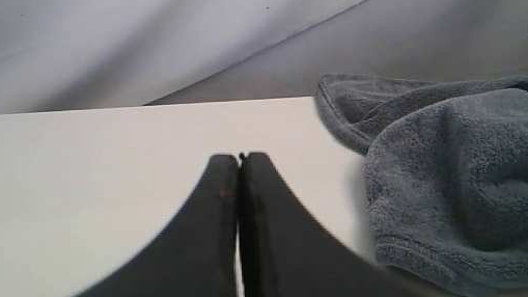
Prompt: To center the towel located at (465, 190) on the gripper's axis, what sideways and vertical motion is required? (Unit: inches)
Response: You'd move 5.1in to the right and 3.7in down.

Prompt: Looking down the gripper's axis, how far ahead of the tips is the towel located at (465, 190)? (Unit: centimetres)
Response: The towel located at (465, 190): 15.2cm.

